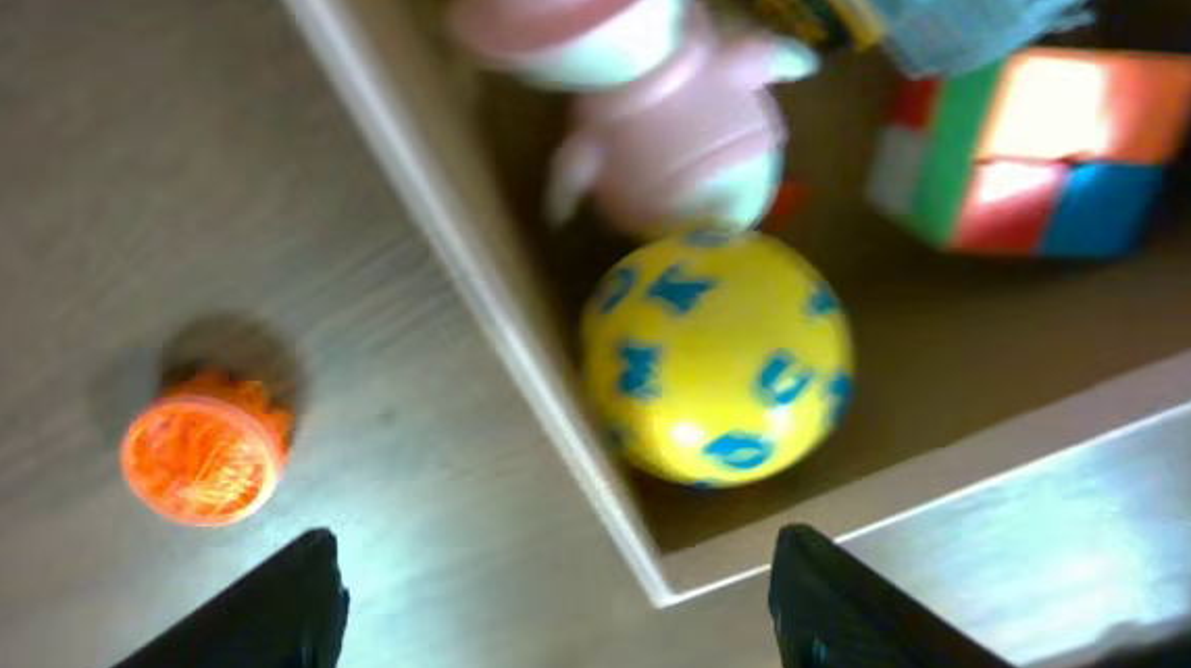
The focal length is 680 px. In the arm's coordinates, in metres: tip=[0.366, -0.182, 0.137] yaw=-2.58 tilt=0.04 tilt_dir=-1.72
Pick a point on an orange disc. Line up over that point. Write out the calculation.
Orange disc: at (209, 438)
Where the gripper would land: (553, 400)
Error right in the picture ≈ -0.116 m
Error up in the picture ≈ -0.060 m
Picture right, in the arm's axes = (cos(yaw), sin(yaw)) = (cos(-2.58), sin(-2.58)) = (-0.846, -0.533)
Picture up, in the arm's axes = (-sin(yaw), cos(yaw)) = (0.533, -0.846)
Move = error right × picture right + error up × picture up = -0.116 × (-0.846, -0.533) + (-0.060) × (0.533, -0.846) = (0.066, 0.113) m
New position = tip + move = (0.366, -0.182) + (0.066, 0.113) = (0.432, -0.069) m
Length of the move = √(0.066² + 0.113²) = 0.131 m
Lined up before the move (within 0.02 m)? 0.131 ≥ 0.02, so no
